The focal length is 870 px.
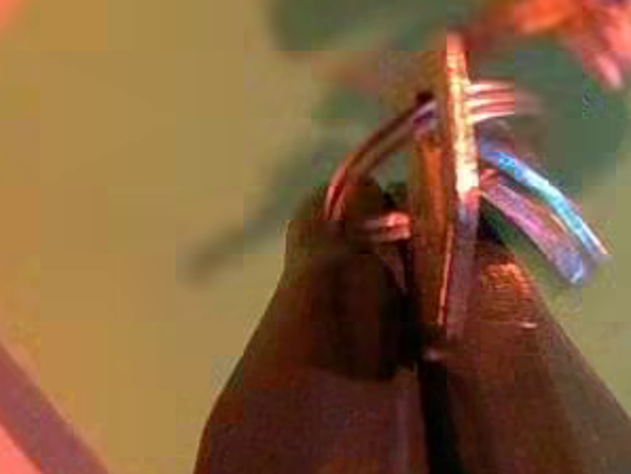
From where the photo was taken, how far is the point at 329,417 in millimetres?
65

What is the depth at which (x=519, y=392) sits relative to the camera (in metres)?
0.067

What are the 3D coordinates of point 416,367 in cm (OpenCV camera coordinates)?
(0.8, 1.1, 7.2)

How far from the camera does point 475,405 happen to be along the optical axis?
2.63 inches

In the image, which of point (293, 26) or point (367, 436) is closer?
point (367, 436)

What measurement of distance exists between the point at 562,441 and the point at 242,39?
137mm

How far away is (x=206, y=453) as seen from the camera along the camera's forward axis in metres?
0.070

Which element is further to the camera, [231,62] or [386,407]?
[231,62]

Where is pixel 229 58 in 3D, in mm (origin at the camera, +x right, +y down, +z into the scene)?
(-19, -39, 187)

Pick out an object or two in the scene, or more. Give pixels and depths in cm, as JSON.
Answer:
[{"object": "keys", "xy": [452, 155], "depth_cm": 8.2}]

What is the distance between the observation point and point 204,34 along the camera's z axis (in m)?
0.187

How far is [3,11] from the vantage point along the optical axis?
0.214 meters

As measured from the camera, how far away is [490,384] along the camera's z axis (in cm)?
6.8

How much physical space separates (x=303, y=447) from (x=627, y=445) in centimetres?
2.6

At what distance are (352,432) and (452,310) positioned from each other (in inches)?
0.58

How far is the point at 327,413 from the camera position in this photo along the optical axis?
0.065 metres
